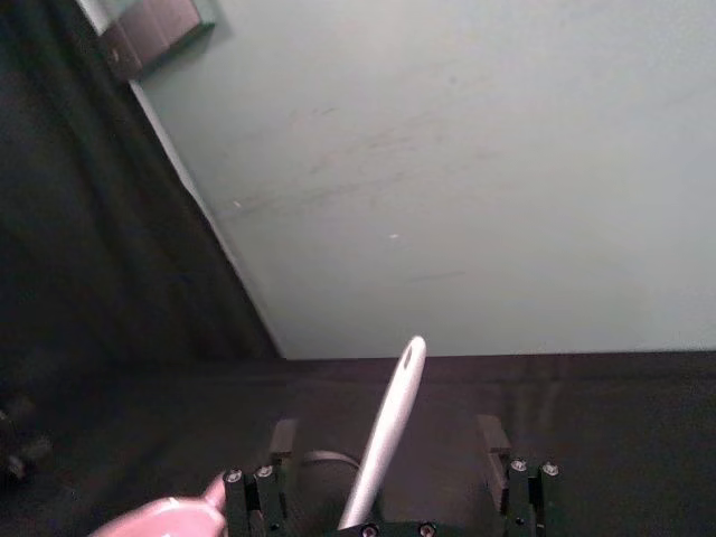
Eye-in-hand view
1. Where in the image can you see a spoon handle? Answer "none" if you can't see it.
(401, 385)
